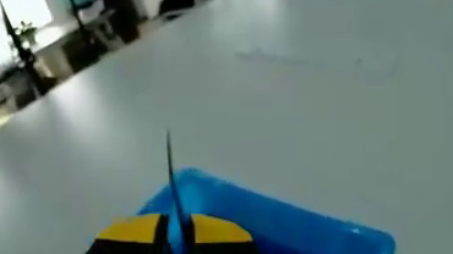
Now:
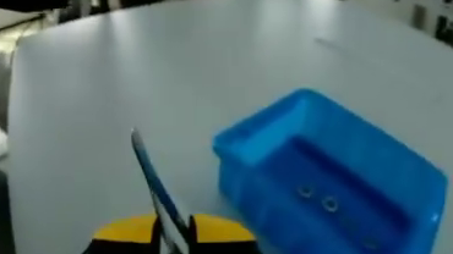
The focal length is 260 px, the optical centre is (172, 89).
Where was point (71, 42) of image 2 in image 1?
[7, 146]
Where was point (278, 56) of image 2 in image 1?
[193, 100]
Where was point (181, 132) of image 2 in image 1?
[91, 235]
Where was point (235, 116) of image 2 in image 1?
[141, 202]
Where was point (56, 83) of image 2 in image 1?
out of view
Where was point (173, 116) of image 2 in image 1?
[84, 218]
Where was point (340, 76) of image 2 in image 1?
[265, 97]
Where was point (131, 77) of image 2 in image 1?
[51, 179]
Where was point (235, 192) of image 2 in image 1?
out of view
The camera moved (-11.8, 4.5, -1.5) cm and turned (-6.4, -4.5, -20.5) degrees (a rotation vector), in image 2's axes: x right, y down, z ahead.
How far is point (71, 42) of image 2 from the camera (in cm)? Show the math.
Match in image 1: (7, 146)
Lens distortion: too large to triangulate
Depth by eye ≈ 52.3 cm
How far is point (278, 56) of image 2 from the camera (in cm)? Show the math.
Match in image 1: (193, 100)
Lens distortion: too large to triangulate
Depth by eye ≈ 41.4 cm
